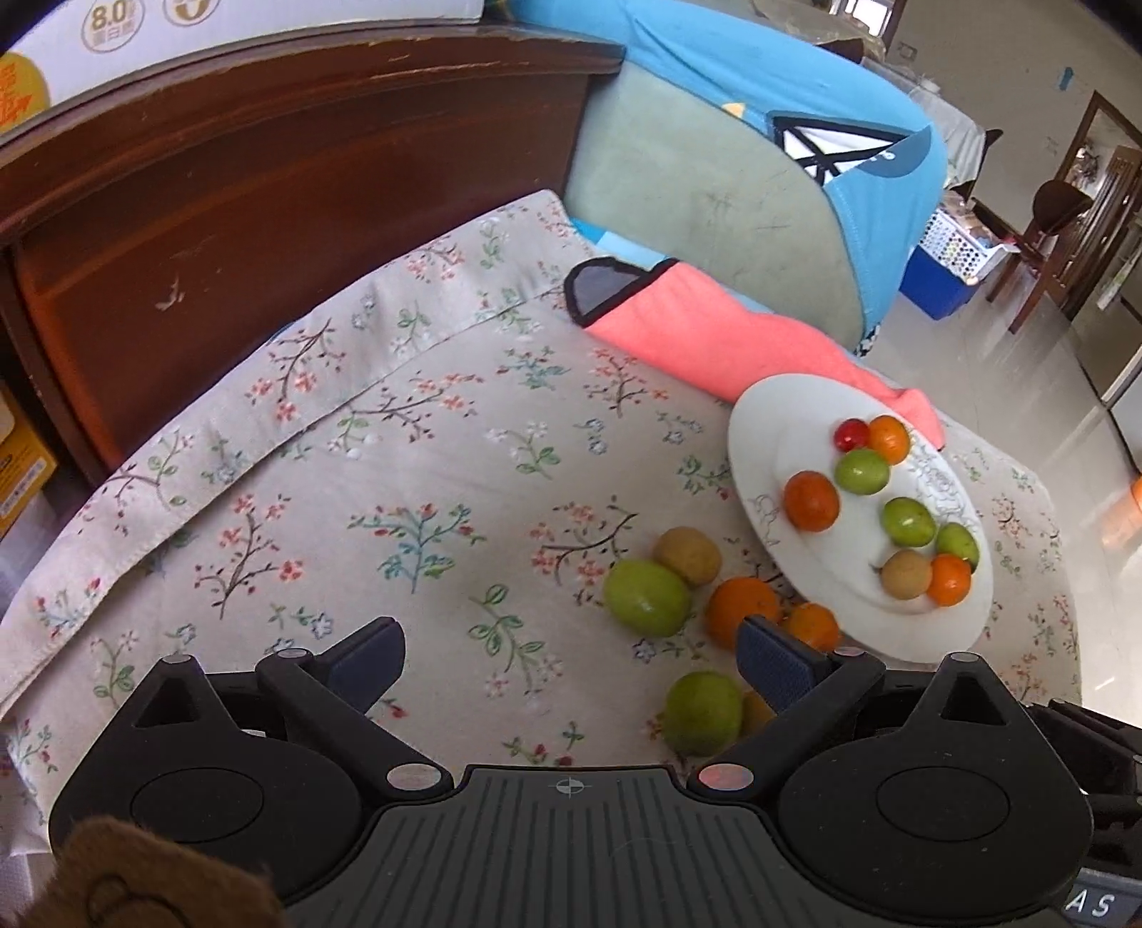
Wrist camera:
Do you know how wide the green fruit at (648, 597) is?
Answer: 0.036m.
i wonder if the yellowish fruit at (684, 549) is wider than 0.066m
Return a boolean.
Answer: False
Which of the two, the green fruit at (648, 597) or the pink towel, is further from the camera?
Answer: The pink towel.
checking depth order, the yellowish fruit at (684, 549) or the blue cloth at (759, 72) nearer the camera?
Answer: The yellowish fruit.
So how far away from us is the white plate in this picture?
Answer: 0.304m.
